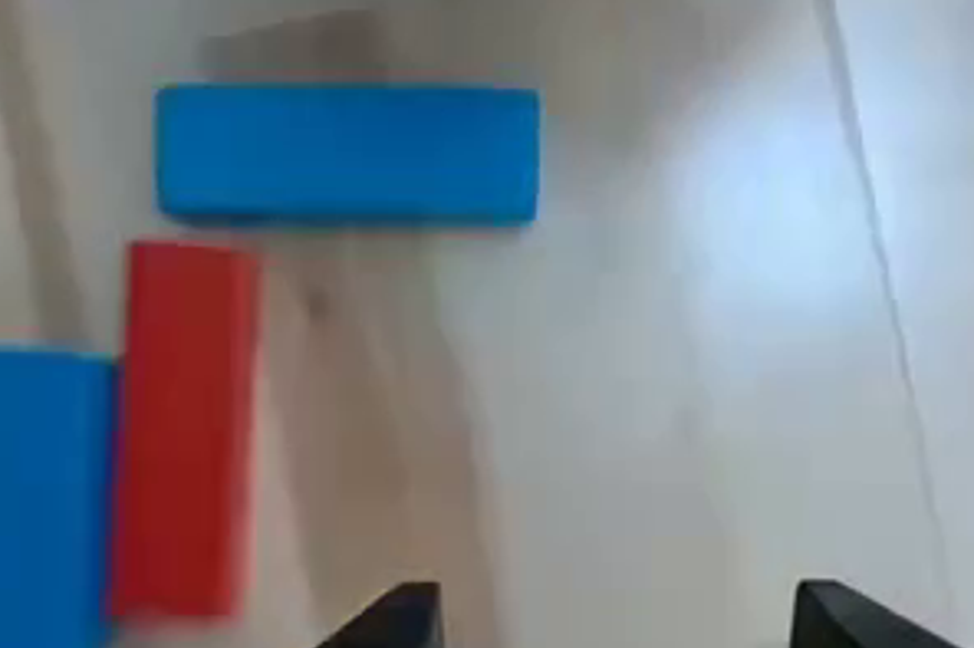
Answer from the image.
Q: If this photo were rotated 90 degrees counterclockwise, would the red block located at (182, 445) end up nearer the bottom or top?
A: bottom
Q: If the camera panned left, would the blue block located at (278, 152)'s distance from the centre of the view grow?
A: no
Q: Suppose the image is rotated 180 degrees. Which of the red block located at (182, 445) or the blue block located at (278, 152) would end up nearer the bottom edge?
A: the blue block
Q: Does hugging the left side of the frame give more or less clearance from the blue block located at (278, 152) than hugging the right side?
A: less
